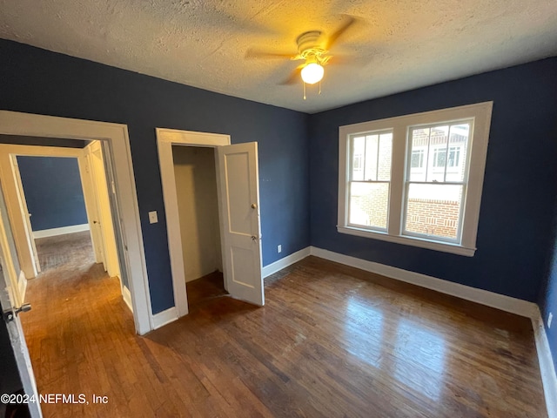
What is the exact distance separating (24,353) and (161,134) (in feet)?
6.19

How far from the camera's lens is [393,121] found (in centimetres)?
311

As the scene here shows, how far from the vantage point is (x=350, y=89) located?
281cm

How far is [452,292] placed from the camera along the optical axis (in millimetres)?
2928

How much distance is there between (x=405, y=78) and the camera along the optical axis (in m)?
2.53

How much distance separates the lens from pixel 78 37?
5.17 ft

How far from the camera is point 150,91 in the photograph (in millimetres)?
2229

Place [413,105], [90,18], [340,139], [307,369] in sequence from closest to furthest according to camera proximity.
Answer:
1. [90,18]
2. [307,369]
3. [413,105]
4. [340,139]

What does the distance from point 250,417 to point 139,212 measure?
1.94 metres

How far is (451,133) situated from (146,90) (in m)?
3.42

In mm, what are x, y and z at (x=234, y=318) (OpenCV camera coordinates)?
(-502, 1248, 2617)

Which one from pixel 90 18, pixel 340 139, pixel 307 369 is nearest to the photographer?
pixel 90 18

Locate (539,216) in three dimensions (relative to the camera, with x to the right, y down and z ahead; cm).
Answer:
(266, 8, 233)

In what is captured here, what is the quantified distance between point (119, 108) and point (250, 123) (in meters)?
1.51

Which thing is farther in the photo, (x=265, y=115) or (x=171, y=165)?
(x=265, y=115)

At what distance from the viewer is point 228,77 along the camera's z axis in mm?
2342

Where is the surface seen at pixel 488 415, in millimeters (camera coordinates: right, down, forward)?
(1395, 1372, 1521)

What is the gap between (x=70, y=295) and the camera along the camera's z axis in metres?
3.16

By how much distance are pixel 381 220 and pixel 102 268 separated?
189 inches

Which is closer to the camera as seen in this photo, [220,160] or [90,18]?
[90,18]

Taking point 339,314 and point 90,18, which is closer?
point 90,18

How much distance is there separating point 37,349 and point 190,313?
136 cm

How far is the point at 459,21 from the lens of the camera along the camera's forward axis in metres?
1.52
